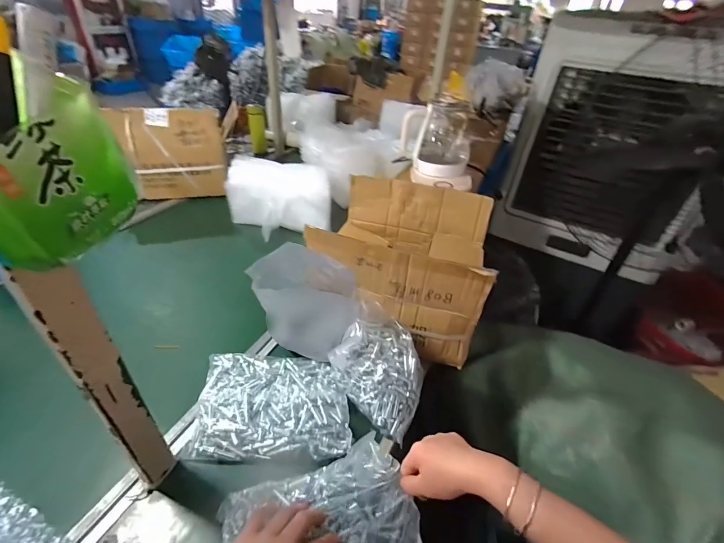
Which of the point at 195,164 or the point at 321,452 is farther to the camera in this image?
the point at 195,164

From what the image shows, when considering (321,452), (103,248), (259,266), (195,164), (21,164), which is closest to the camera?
(21,164)

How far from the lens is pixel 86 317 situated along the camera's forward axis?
327 millimetres

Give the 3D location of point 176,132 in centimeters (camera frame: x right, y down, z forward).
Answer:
(-57.3, -43.0, 108.1)

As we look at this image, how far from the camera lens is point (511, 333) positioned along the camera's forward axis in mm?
953

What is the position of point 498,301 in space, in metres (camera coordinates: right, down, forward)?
(0.566, 0.125, 1.450)

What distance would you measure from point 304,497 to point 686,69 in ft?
3.983

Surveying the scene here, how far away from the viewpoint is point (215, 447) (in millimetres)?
523

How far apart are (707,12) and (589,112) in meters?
0.432

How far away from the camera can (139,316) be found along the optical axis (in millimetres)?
885

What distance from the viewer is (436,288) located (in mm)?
579

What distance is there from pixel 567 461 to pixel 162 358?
3.165ft

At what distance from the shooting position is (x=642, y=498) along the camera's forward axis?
651 mm

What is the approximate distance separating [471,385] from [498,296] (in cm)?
63.9

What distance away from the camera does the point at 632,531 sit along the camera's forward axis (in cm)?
63.7

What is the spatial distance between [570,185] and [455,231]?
37.51 inches

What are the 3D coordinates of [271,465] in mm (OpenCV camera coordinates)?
(-141, 301, 541)

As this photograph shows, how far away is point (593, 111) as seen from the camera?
1290mm

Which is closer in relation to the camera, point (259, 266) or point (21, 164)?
point (21, 164)

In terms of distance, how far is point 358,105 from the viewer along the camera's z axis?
1.846 m

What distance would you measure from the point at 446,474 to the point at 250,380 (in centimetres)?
35.1

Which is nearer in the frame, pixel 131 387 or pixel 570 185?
pixel 131 387

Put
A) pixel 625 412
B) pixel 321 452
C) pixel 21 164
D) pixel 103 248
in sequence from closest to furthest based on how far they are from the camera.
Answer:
pixel 21 164 → pixel 321 452 → pixel 625 412 → pixel 103 248
